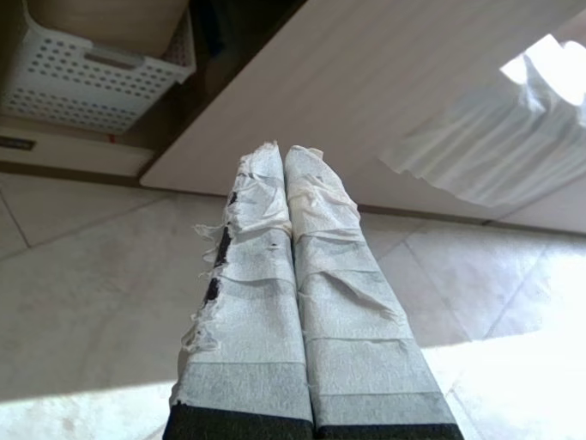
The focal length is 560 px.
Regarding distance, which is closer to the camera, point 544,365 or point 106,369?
point 106,369

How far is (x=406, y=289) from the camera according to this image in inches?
56.51

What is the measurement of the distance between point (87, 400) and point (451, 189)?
957 mm

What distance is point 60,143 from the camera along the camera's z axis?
2.714 feet

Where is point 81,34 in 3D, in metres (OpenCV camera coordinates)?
(-0.291, -0.254, 0.728)

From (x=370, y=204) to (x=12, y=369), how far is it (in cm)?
91.6

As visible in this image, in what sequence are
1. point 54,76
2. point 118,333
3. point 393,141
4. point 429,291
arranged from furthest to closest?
point 429,291, point 393,141, point 118,333, point 54,76

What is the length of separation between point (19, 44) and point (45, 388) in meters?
0.48

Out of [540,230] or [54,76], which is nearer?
[54,76]

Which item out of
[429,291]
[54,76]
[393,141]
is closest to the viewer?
[54,76]

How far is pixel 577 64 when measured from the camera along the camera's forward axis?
4.551 feet

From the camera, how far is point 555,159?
4.618ft

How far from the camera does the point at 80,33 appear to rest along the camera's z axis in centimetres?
72.8

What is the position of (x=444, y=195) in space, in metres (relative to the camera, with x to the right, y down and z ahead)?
(0.379, -0.065, 1.471)

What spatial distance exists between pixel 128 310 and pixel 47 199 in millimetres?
227

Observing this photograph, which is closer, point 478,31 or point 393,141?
point 478,31

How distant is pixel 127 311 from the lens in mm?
896

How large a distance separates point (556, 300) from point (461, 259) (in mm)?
498

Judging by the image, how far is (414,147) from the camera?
43.84 inches

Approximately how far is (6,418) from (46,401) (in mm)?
57

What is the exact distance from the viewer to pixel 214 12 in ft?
3.03

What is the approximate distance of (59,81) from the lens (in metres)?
0.78

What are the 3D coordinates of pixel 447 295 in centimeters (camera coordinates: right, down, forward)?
(40.6, 19.9, 155.0)
